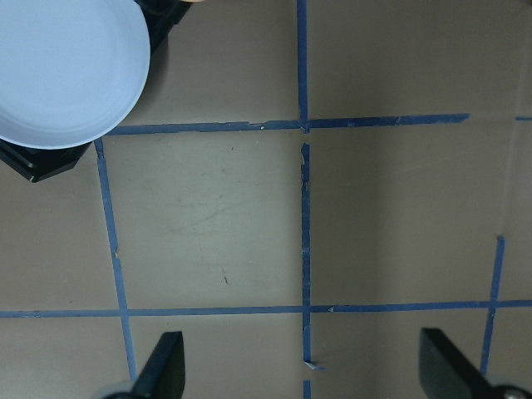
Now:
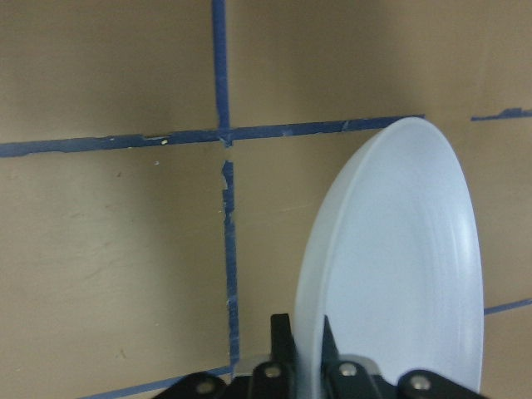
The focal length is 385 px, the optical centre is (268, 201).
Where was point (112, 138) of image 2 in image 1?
[229, 123]
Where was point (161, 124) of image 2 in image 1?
[261, 115]
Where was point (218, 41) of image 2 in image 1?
[302, 58]
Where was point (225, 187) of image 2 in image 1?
[303, 162]
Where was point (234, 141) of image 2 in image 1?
[311, 129]
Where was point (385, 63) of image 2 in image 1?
[432, 71]
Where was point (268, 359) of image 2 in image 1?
on the gripper
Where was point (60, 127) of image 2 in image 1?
[199, 116]
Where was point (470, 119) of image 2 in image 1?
[515, 119]
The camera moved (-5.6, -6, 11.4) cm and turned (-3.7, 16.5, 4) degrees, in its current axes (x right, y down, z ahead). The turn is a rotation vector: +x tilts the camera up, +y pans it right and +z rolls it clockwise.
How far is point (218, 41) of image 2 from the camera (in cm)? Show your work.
Match in image 1: (302, 58)
Lens distortion: small
Without the rotation = (302, 58) rotated by (3.7, -16.5, -4) degrees = (178, 27)
Shift in x = 178 - 218 = -40 px
Pixels from centre = 178 - 268 = -90 px
Depth = (focal length * move right - pixels from centre * move ahead) / shift = (385 * (-5.6) - (-90) * 11.4) / (-40) = (-2156 - (-1026)) / (-40) = -1130 / (-40) = 28.2 cm
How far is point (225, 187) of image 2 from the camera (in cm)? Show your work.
Match in image 1: (303, 162)
Lens distortion: small
Without the rotation = (303, 162) rotated by (3.7, -16.5, -4) degrees = (187, 137)
Shift in y = 137 - 187 = -50 px
Pixels from centre = 137 - 201 = -64 px
Depth = (focal length * move down - pixels from centre * move ahead) / shift = (385 * (-6) - (-64) * 11.4) / (-50) = (-2310 - (-729.6)) / (-50) = -1580.4 / (-50) = 31.6 cm
